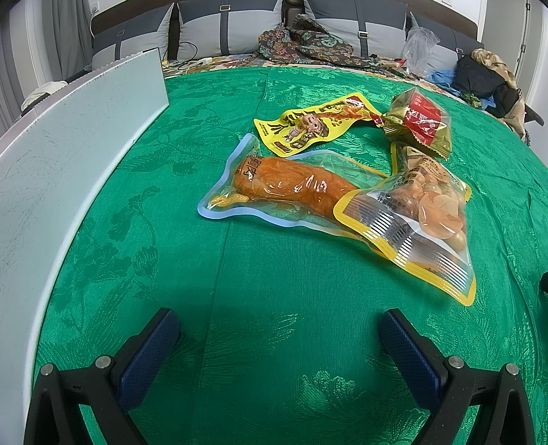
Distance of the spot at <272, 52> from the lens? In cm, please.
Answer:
It's 81 cm away.
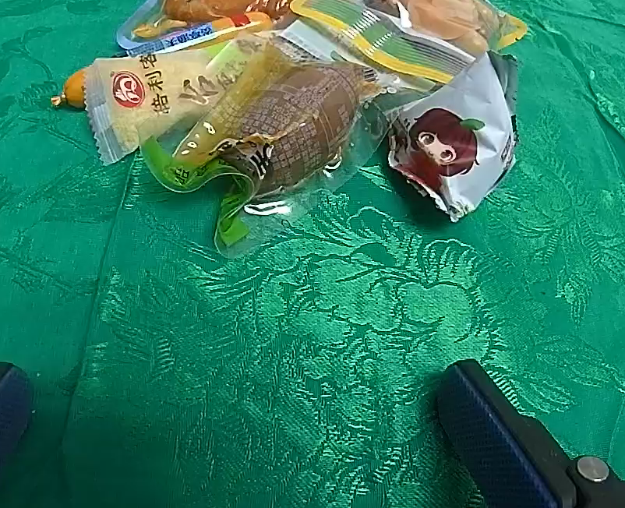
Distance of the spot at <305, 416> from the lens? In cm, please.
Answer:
It's 11 cm away.
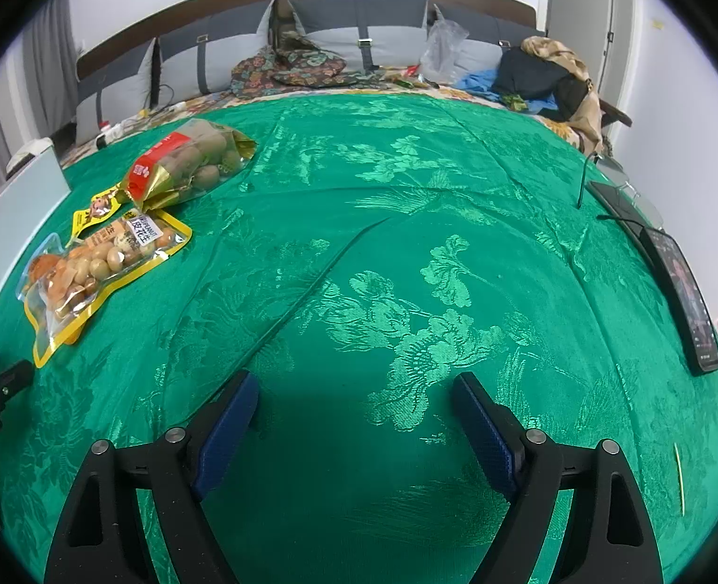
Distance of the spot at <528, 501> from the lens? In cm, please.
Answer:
It's 4 cm away.
